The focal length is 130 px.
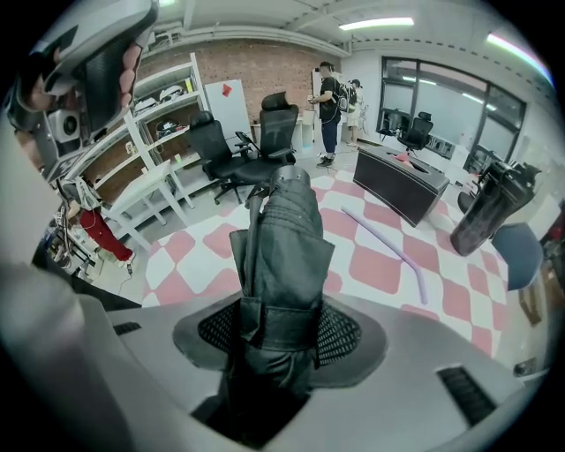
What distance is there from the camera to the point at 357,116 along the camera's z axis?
2.533 m

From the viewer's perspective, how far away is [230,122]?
164.1cm

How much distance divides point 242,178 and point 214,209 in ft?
2.519

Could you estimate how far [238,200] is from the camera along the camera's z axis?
5.675 ft

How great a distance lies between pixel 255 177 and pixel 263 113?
785mm

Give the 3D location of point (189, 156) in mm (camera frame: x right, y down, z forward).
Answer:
(-1473, -1072, 1729)

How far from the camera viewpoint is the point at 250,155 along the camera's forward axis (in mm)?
1556

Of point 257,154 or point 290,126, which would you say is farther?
point 257,154

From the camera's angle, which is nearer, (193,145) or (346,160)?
(193,145)

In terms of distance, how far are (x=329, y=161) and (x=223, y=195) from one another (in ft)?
6.227

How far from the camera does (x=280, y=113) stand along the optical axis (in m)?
1.121

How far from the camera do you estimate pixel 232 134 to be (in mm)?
1771

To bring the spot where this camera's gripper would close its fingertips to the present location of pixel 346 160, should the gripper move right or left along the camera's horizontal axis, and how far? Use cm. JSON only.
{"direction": "right", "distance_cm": 121.7}

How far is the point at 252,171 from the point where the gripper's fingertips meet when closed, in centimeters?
132.2

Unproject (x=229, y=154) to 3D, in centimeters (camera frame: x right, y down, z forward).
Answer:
(-74.7, -99.3, 171.2)

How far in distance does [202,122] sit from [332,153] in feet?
6.888

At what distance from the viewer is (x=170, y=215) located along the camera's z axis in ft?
6.053

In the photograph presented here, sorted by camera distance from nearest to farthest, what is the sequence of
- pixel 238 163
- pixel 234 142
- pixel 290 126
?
pixel 290 126, pixel 238 163, pixel 234 142

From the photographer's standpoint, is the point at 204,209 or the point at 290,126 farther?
the point at 204,209

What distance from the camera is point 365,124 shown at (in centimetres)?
299.4

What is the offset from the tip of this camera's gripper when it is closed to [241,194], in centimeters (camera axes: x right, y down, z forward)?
(-57.7, -47.6, 173.6)

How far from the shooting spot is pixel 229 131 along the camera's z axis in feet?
5.615

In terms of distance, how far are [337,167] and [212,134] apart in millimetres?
1976

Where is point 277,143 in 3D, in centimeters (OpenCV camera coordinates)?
(-4.8, -88.8, 133.2)

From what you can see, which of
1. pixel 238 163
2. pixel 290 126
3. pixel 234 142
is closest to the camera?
pixel 290 126

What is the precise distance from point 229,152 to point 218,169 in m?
0.417
